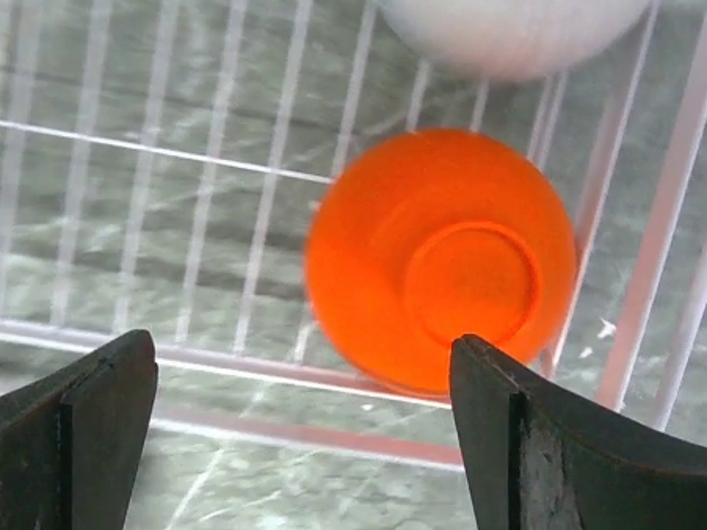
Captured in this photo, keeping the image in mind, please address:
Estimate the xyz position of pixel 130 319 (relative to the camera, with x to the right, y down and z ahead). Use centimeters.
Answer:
(-11.2, 2.7, 30.5)

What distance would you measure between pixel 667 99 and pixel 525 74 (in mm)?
117

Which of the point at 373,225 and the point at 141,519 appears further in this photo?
the point at 141,519

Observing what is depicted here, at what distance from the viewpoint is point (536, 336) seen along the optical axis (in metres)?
0.228

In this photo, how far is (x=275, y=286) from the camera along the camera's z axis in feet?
1.010

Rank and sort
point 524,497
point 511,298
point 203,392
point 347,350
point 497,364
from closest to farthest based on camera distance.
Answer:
point 524,497 → point 497,364 → point 511,298 → point 347,350 → point 203,392

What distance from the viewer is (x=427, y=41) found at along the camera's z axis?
0.230 m

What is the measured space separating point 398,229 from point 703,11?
20.9 cm

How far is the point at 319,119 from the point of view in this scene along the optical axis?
0.296 metres

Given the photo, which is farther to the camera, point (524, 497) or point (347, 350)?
point (347, 350)

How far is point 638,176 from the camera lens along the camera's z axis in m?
0.315

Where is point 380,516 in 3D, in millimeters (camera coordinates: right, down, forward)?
(14, 137, 334)

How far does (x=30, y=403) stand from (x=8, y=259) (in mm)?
234

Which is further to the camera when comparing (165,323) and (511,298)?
(165,323)

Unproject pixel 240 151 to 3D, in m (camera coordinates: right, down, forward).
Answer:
(-0.055, -0.055, 0.296)

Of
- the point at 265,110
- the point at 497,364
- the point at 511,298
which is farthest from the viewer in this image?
the point at 265,110

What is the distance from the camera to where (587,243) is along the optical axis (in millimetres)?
293

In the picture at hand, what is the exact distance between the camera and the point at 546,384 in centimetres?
10.6

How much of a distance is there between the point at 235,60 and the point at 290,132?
0.042 m

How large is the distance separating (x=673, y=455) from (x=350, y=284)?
0.525 ft

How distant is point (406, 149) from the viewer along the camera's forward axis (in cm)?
23.1

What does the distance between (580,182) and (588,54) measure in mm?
95

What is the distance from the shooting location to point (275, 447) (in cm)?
32.2
